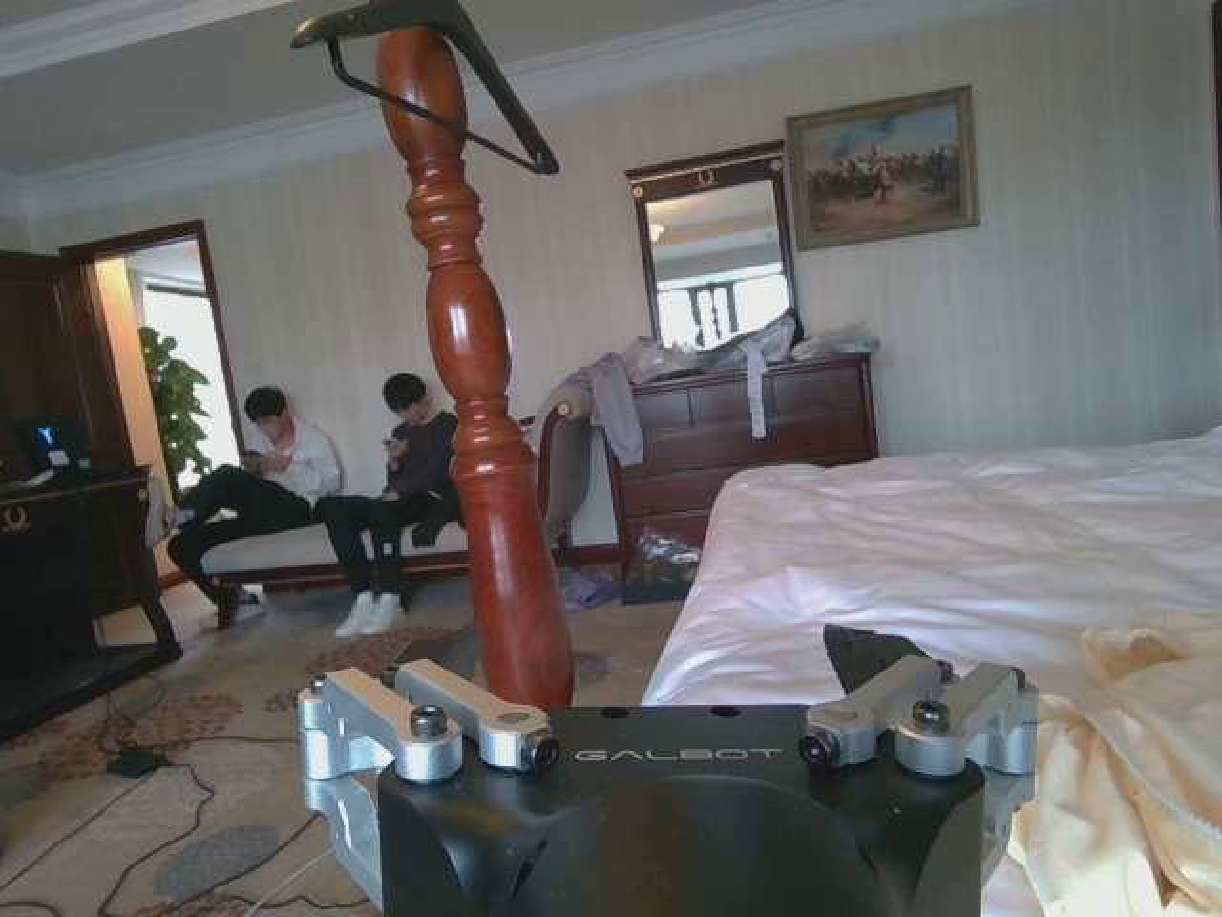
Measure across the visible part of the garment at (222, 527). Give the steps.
Real span: about 57.2 cm
Opposite edges: (178, 565), (276, 484)
Span in pixels = sqrt((276 - 178)^2 + (565 - 484)^2) = 127 px
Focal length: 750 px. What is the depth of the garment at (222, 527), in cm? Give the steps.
Depth = focal length * real span / span in pixels = 750 * 57.2 / 127 = 337.8 cm
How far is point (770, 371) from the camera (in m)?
3.192
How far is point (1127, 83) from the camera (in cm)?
324.1
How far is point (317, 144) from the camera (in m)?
3.954
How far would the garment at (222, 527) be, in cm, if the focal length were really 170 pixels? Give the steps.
Depth = focal length * real span / span in pixels = 170 * 57.2 / 127 = 76.6 cm
